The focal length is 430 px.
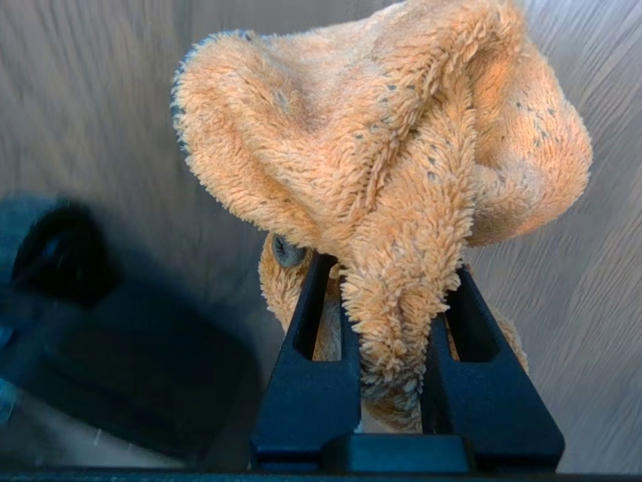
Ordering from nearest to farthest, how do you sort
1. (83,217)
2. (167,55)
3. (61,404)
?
(61,404) < (167,55) < (83,217)

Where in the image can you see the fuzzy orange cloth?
(386, 146)

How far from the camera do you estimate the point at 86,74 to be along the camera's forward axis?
15.86 inches

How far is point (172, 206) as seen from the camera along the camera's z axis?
466 millimetres

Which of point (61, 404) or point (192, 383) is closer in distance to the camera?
point (61, 404)

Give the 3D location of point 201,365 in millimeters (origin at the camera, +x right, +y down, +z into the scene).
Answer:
(-122, 127, 448)

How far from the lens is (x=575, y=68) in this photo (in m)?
0.327

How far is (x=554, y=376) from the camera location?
524 millimetres

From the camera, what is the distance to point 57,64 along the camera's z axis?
40.3cm

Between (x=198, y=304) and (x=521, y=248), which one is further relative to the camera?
(x=198, y=304)

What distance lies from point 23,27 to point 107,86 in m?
0.079

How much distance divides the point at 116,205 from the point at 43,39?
0.542 feet

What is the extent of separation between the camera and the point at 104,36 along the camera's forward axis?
1.250ft

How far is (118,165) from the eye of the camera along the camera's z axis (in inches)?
17.73

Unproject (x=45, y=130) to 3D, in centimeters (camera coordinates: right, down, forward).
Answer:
(-27.4, -11.0, 44.4)

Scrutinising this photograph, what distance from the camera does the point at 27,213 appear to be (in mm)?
409

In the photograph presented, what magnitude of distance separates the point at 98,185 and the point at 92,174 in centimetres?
1.3

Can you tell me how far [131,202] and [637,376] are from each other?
0.643m
